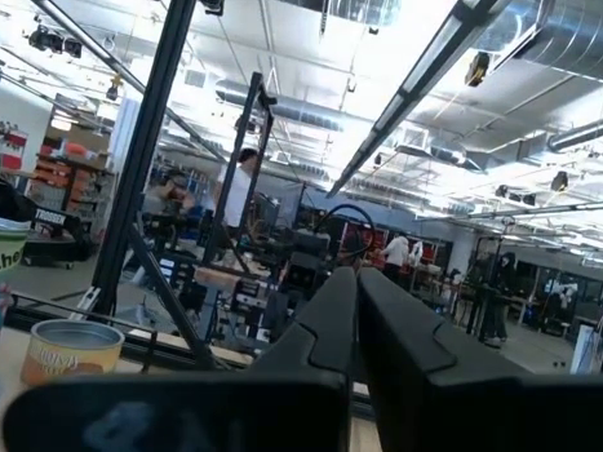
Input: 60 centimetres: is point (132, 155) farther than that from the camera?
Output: Yes.
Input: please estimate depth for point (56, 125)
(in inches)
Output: Roughly 175.9 inches.
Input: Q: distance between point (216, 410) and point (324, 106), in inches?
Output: Estimated: 200.9 inches.
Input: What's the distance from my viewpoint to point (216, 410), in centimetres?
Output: About 3.4 centimetres from the camera.
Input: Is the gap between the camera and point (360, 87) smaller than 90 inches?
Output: No.
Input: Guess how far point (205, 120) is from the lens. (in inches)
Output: It's roughly 191.9 inches from the lens.
